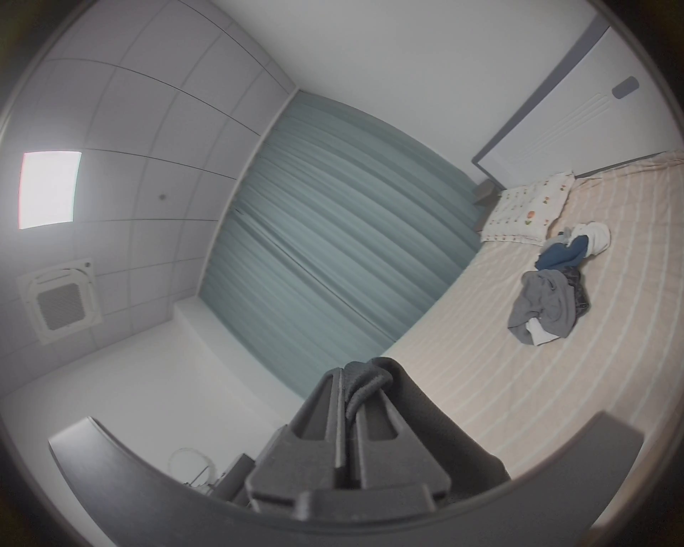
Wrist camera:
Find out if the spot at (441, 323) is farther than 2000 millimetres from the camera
Nope
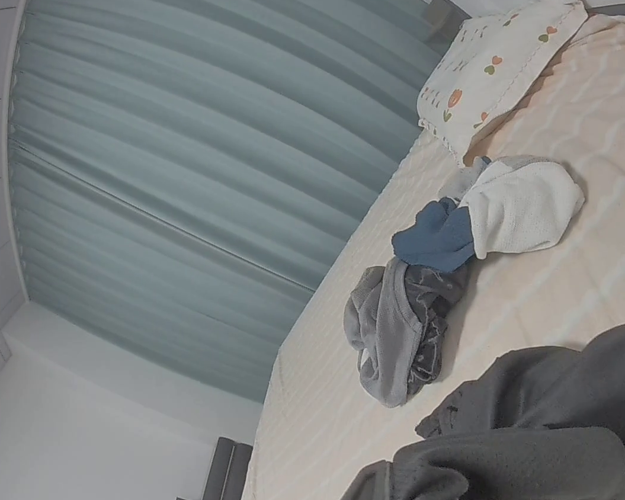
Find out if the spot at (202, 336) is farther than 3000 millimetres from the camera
Nope
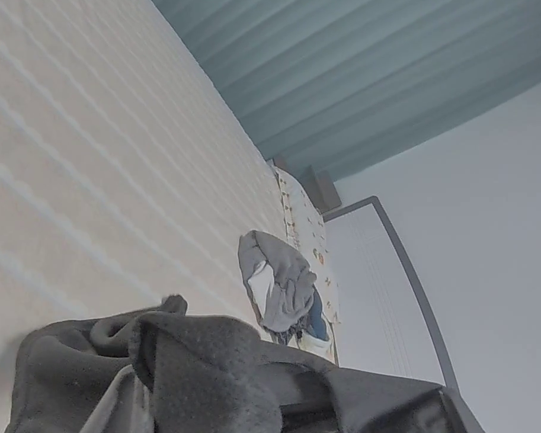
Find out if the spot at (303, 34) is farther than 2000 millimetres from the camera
Nope
